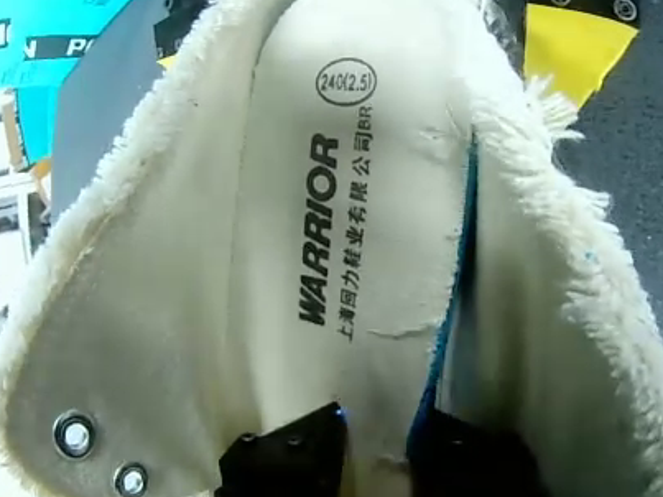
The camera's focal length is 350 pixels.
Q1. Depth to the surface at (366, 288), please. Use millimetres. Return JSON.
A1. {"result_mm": 89}

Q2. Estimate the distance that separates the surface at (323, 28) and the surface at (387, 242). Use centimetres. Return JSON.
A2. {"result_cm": 5.8}

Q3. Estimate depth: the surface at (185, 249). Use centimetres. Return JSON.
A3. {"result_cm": 8.1}

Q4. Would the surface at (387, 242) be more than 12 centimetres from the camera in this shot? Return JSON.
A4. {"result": false}

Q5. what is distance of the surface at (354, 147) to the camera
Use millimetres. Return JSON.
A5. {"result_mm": 81}

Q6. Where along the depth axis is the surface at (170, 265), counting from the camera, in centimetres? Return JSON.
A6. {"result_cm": 7.6}

